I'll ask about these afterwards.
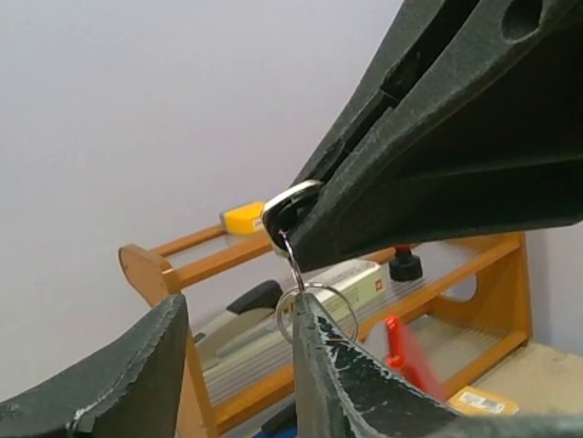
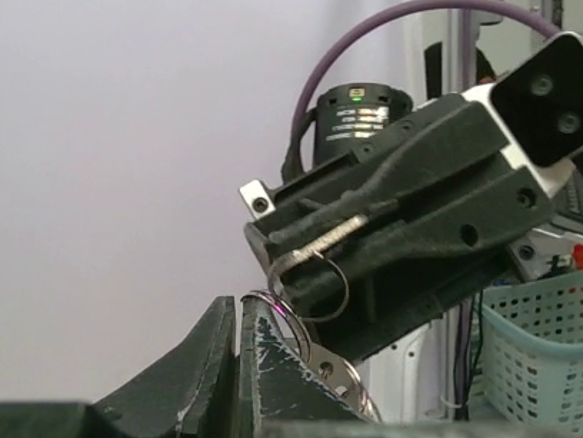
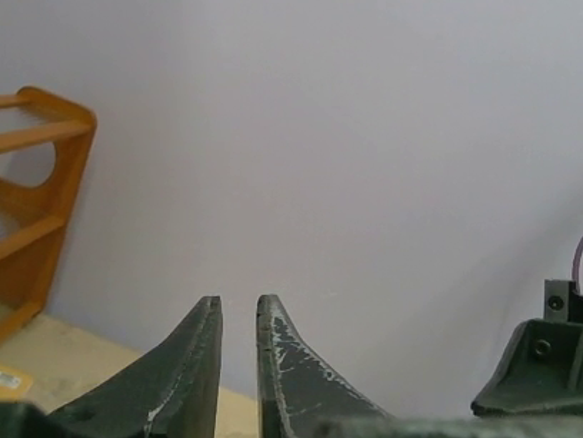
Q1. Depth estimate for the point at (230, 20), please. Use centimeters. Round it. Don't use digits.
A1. Seventy-three centimetres

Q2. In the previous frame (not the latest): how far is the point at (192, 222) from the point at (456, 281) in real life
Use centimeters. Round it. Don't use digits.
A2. Fifty-five centimetres

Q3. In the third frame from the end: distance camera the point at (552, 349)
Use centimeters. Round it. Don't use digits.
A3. Seventy-seven centimetres

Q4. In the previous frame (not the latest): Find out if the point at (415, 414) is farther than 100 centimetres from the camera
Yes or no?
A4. No

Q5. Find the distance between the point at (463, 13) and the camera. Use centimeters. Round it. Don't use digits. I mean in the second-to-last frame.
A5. Sixty-eight centimetres

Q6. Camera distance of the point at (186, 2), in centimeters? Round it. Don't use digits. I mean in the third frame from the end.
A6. Sixty-four centimetres

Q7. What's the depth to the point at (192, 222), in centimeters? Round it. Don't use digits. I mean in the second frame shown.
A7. Seventy-one centimetres

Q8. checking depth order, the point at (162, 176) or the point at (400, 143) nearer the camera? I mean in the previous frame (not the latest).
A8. The point at (400, 143)

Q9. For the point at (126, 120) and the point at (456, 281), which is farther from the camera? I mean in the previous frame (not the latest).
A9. The point at (126, 120)

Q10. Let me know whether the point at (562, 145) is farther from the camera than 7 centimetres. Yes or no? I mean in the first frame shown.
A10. Yes

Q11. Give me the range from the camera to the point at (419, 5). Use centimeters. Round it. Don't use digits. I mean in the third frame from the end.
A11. Thirteen centimetres

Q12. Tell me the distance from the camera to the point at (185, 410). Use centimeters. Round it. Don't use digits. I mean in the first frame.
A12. Fifty-one centimetres

